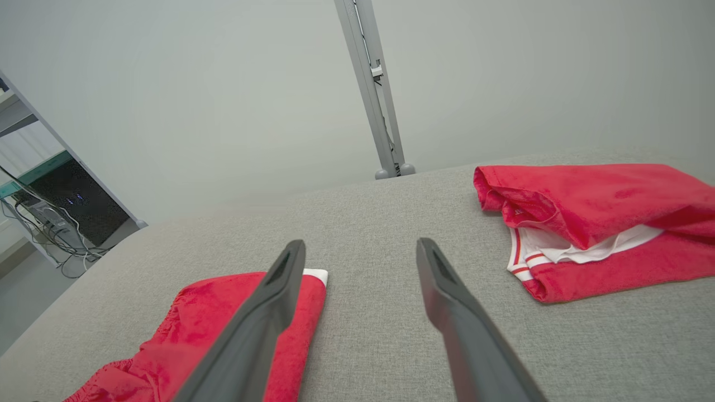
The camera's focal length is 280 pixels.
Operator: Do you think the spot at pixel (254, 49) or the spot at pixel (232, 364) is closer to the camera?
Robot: The spot at pixel (232, 364).
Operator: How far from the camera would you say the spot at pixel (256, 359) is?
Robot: Approximately 2.6 in.
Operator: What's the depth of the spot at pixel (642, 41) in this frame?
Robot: Approximately 19.2 in.
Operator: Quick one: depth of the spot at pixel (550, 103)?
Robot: Approximately 23.2 in.
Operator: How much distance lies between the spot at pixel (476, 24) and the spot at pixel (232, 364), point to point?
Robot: Approximately 26.0 in.
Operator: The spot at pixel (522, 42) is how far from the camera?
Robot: Approximately 21.0 in.
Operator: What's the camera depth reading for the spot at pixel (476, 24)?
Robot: Approximately 20.9 in.
